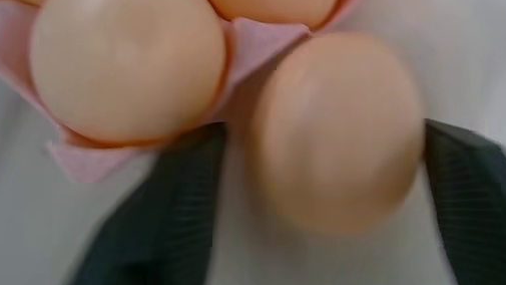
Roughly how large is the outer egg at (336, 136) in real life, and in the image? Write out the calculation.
Real size ≈ 4.4 cm
Opposite edges: (336, 34), (336, 233)
Size in the image = 233 - 34 = 199 px
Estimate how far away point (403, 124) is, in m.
0.09
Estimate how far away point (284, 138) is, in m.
0.08
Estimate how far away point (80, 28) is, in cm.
7.4
